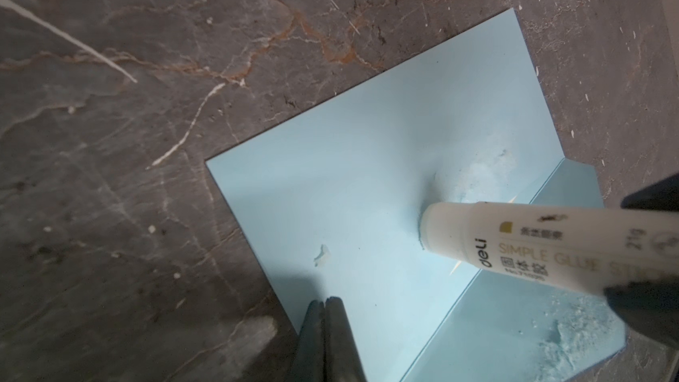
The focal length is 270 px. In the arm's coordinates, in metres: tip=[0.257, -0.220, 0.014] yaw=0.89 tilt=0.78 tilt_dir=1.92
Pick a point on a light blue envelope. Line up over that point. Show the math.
Light blue envelope: pixel (442, 131)
Going straight down, the gripper lands at: (317, 315)
Offset right in the image ≈ 0.070 m
Offset up in the image ≈ 0.074 m
Image right, in the arm's axes = (cos(yaw), sin(yaw)) = (cos(0.89), sin(0.89)) = (0.629, 0.777)
Image up, in the arm's axes = (-sin(yaw), cos(yaw)) = (-0.777, 0.629)
Move = offset right · image right + offset up · image up = 0.070 · (0.629, 0.777) + 0.074 · (-0.777, 0.629) = (-0.013, 0.101) m
New position = tip + move = (0.257, -0.220) + (-0.013, 0.101) = (0.244, -0.119) m
Distance to move = √((-0.013)² + 0.101²) = 0.102 m
Lined up before moving (within 0.02 m)? 0.102 ≥ 0.02, so no
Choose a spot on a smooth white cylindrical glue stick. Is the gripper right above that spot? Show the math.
Smooth white cylindrical glue stick: pixel (584, 250)
Going straight down, the gripper lands at: (317, 315)
Offset right in the image ≈ 0.057 m
Offset up in the image ≈ 0.024 m
Image right, in the arm's axes = (cos(yaw), sin(yaw)) = (cos(0.89), sin(0.89)) = (0.629, 0.777)
Image up, in the arm's axes = (-sin(yaw), cos(yaw)) = (-0.777, 0.629)
Move = offset right · image right + offset up · image up = 0.057 · (0.629, 0.777) + 0.024 · (-0.777, 0.629) = (0.017, 0.059) m
New position = tip + move = (0.257, -0.220) + (0.017, 0.059) = (0.274, -0.161) m
Distance to move = √(0.017² + 0.059²) = 0.061 m
Lined up (within 0.02 m)? 0.061 ≥ 0.02, so no
